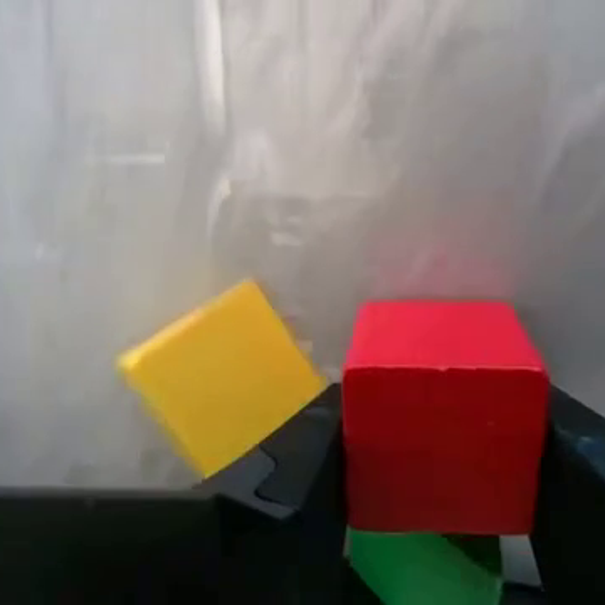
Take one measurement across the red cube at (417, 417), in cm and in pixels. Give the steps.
Real span ≈ 2.9 cm
Endpoints: (343, 417), (547, 417)
Apparent span = 547 - 343 = 204 px
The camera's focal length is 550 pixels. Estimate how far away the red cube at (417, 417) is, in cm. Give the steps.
Distance = focal length × real span / apparent span = 550 × 2.9 / 204 = 7.8 cm
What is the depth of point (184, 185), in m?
0.106
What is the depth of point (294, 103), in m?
0.098
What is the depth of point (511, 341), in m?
0.084
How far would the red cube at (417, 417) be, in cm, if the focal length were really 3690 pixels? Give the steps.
Distance = focal length × real span / apparent span = 3690 × 2.9 / 204 = 52.5 cm
